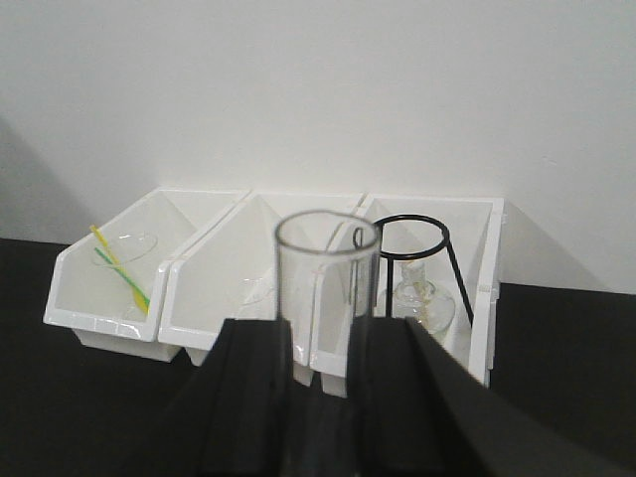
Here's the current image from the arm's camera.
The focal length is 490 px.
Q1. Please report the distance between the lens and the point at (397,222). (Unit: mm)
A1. 511

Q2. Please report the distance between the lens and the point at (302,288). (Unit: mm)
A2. 115

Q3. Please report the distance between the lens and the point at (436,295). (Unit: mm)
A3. 497

